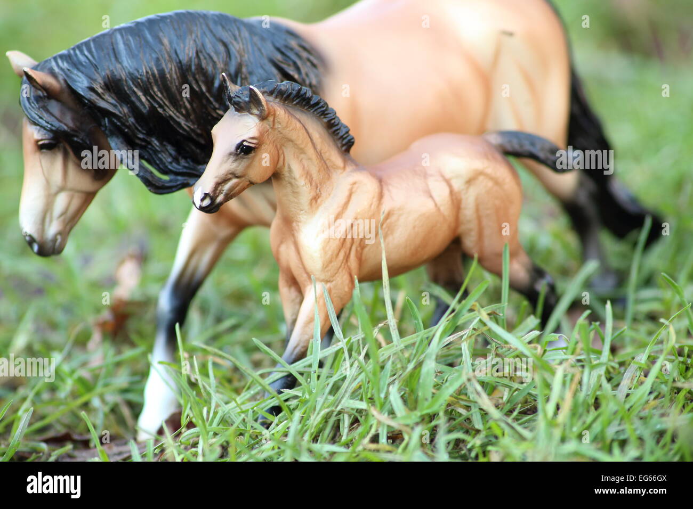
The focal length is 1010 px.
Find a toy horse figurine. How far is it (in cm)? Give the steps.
Pixel: (362, 195)
Edge pixels: (204, 170), (551, 281)
Span in the image = √((551 − 204)² + (281 − 170)²) = 364 px
Actual span ≈ 11.5 cm
Depth = focal length × actual span ÷ span in the image = 1010 × 11.5 ÷ 364 = 31.9 cm
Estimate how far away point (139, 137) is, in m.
0.324
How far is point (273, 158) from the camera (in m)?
0.303
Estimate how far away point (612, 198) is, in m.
0.440
